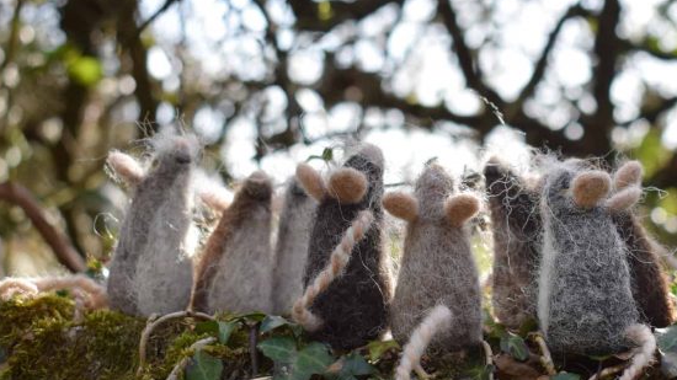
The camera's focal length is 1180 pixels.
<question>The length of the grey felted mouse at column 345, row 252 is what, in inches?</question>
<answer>3.0 in.</answer>
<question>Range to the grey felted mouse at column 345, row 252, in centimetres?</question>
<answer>42.0 cm.</answer>
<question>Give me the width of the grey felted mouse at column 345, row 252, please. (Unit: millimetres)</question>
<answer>28 mm.</answer>
